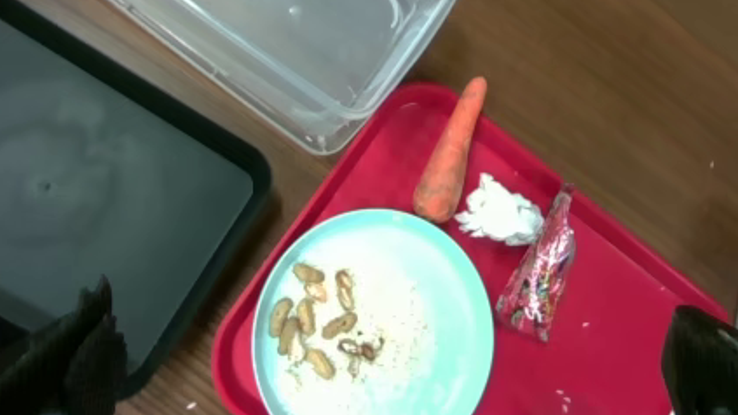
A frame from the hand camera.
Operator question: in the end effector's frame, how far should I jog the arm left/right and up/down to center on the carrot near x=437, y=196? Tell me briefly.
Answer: Move 3.4 centimetres to the right and 16.9 centimetres down.
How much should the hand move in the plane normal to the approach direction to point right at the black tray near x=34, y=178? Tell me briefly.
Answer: Shift 25.0 centimetres to the left and 12.6 centimetres down.
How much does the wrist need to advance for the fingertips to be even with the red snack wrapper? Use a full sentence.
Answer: Only counting the approach direction, the red snack wrapper is forward of the fingertip plane by 30.9 centimetres.
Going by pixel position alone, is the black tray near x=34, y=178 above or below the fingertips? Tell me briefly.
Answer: In the photo, the black tray near x=34, y=178 is above the fingertips.
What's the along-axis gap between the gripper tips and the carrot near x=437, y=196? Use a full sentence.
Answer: Along where the gripper points, the separation between its tips and the carrot is 31.3 centimetres.
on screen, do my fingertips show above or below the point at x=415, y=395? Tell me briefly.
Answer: The fingertips appear above the point at x=415, y=395 in the 2D image.
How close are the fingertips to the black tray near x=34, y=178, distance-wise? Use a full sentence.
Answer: The straight-line distance between the gripper tips and the black tray is 38.6 centimetres.
